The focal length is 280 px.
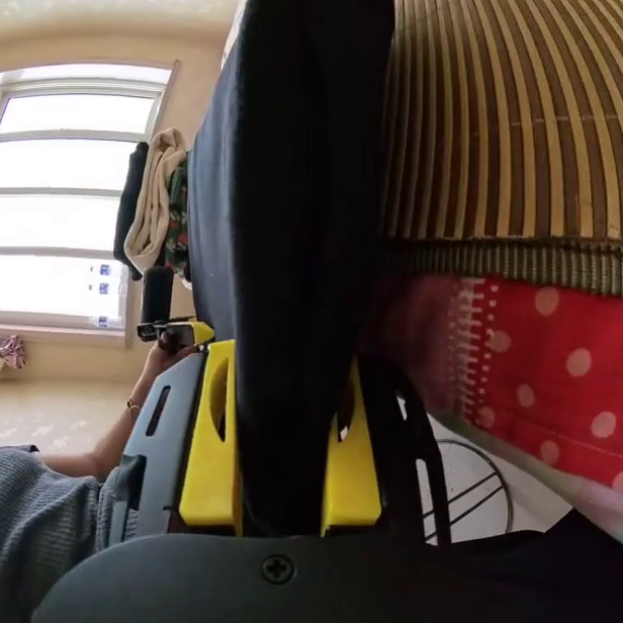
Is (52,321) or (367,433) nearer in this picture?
(367,433)

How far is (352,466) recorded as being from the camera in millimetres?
66

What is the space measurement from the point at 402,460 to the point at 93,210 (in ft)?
6.332

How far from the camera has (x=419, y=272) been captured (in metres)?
0.109

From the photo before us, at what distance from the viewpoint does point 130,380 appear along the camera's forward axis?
151.2 cm

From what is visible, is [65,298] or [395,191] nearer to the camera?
[395,191]

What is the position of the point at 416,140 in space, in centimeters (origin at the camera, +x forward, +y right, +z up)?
(11.0, 4.7, 7.5)

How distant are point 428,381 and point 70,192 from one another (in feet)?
6.529

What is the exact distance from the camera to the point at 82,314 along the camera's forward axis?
1.368 m

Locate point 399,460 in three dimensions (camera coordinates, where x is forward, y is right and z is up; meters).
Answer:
(0.068, 0.025, -0.039)

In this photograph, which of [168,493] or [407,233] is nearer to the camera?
[168,493]

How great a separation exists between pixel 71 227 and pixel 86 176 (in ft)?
1.063

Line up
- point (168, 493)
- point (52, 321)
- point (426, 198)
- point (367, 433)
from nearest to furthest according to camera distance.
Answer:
point (168, 493) < point (367, 433) < point (426, 198) < point (52, 321)

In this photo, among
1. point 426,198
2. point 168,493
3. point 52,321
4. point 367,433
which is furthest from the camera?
point 52,321

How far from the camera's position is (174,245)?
56.5 cm

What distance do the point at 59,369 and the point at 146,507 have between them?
1.910 m

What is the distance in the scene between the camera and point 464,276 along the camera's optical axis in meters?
0.092

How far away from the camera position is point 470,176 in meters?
0.088

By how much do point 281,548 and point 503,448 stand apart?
8.7cm

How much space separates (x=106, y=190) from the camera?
133.4cm

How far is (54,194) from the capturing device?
1.182 m

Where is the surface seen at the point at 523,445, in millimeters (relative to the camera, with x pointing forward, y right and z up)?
(74, 73, -41)
